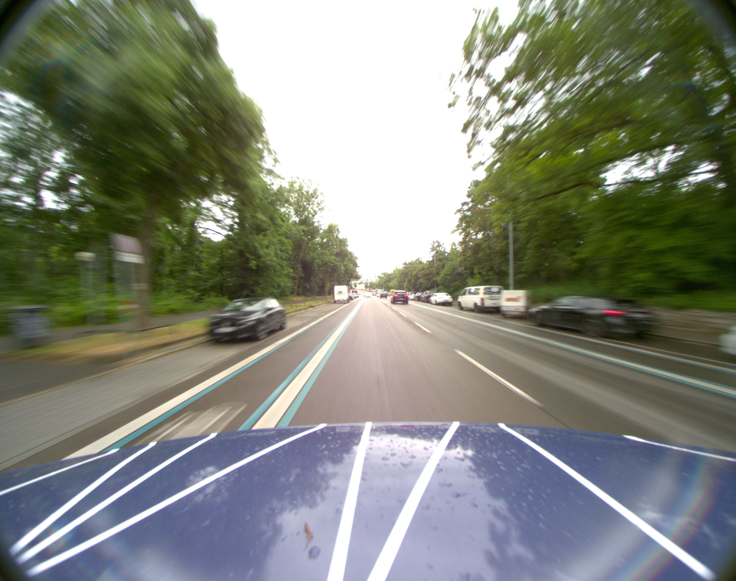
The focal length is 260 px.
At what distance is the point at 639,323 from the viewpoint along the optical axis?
8.20m

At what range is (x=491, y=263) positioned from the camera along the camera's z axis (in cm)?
2523

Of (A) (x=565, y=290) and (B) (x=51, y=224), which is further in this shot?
(B) (x=51, y=224)

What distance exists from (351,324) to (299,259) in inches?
1357

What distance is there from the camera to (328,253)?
135 ft

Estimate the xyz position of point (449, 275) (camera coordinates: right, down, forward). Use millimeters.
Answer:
(11256, -2596, 36328)

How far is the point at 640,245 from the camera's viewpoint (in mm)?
11143

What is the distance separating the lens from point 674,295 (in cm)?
1153

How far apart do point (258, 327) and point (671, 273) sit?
54.9ft

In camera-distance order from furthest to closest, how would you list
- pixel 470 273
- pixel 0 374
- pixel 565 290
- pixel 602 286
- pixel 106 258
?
pixel 470 273
pixel 106 258
pixel 565 290
pixel 602 286
pixel 0 374

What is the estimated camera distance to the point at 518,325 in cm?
1458

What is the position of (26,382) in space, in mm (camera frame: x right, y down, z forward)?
(-6670, 1736, 5022)

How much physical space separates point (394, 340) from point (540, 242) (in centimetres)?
1609

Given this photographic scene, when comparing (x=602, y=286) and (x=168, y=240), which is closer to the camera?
(x=602, y=286)

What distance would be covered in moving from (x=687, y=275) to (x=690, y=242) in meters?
1.31

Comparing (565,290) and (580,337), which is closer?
(580,337)

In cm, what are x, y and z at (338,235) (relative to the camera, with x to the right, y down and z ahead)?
(-523, -968, 4354)

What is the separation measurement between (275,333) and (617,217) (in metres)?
16.5

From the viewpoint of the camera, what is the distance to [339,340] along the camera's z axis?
8.91 metres

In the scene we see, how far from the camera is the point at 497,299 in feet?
60.0

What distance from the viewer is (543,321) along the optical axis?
441 inches

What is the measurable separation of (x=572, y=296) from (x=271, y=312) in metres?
16.6

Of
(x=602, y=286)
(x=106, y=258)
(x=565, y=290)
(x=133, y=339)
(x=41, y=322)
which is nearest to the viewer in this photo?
(x=41, y=322)
